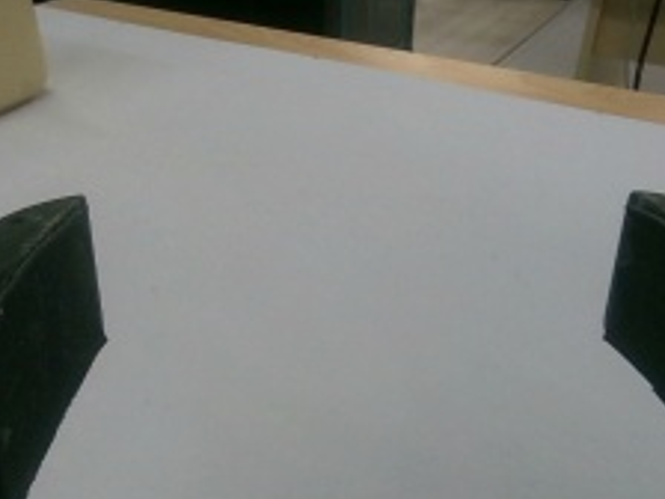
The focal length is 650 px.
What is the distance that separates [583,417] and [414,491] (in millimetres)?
61

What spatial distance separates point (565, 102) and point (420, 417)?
33.1cm

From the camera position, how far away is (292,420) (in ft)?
0.67

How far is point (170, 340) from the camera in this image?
0.770 feet

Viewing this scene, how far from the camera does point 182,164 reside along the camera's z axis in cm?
34.7

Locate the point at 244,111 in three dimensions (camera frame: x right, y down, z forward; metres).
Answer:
(-0.055, -0.086, 0.402)

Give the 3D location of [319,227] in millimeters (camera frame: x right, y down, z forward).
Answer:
(-6, -10, 294)

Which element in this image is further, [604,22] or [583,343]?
[604,22]

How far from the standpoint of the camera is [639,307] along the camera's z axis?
0.10 metres

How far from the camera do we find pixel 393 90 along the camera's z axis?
1.406 feet

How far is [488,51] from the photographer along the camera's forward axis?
2.59 meters

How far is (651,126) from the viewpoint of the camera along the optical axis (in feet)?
1.22

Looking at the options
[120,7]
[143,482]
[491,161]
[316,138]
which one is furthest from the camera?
[120,7]

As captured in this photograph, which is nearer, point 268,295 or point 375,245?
point 268,295

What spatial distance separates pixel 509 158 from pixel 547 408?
0.560ft

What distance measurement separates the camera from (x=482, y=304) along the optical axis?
0.814 feet

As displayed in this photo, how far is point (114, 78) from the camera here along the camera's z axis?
453 millimetres

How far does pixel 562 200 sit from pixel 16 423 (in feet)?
0.92

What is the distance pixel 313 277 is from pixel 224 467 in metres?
0.09

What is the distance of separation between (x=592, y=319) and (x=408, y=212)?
9.8cm

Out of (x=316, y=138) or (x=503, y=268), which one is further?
(x=316, y=138)

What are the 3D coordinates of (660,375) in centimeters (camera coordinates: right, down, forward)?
(4.9, 1.9, 9.8)

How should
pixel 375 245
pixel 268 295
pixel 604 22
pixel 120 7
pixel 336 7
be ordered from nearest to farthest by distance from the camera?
pixel 268 295 → pixel 375 245 → pixel 120 7 → pixel 604 22 → pixel 336 7
